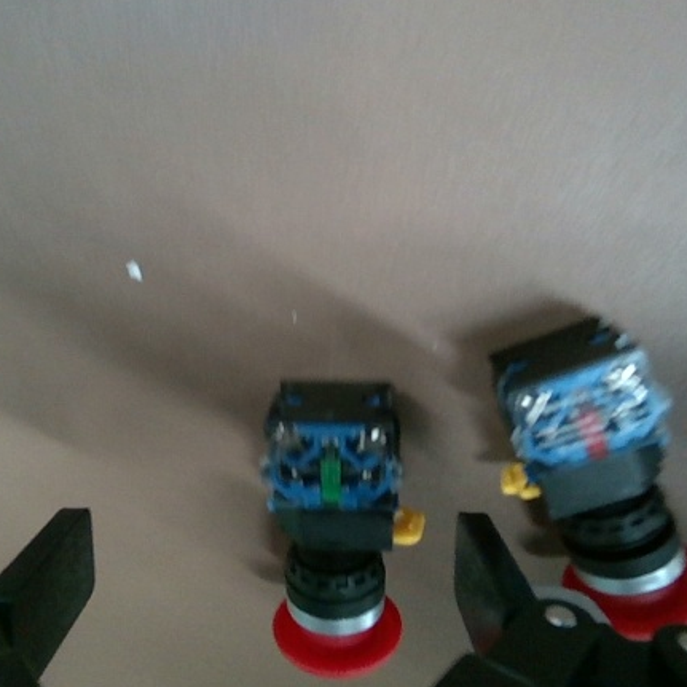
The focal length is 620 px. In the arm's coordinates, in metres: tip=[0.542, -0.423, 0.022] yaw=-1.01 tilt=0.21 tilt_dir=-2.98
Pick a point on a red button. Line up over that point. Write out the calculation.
Red button: at (337, 542)
Going straight down, the gripper lands at: (277, 542)
Error right in the picture ≈ 0.016 m
Error up in the picture ≈ 0.002 m
Picture right, in the arm's axes = (cos(yaw), sin(yaw)) = (cos(-1.01), sin(-1.01)) = (0.532, -0.847)
Picture up, in the arm's axes = (-sin(yaw), cos(yaw)) = (0.847, 0.532)
Move = error right × picture right + error up × picture up = 0.016 × (0.532, -0.847) + 0.002 × (0.847, 0.532) = (0.010, -0.012) m
Goal = tip + move = (0.542, -0.423) + (0.010, -0.012) = (0.552, -0.435) m
Distance to move = √(0.010² + (-0.012)²) = 0.016 m
Lined up already (within 0.02 m)? 0.016 < 0.02, so yes
